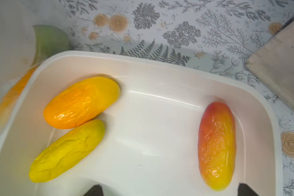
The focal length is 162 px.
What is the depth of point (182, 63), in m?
0.310
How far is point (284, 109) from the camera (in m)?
0.279
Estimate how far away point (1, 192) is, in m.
0.215
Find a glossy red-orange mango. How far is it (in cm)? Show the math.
Pixel: (217, 145)
Opposite edges: (197, 146), (236, 146)
Apparent size = 236 − 197 = 39 px
True size ≈ 5.4 cm
Depth = focal length × true size ÷ apparent size = 162 × 5.4 ÷ 39 = 22.4 cm
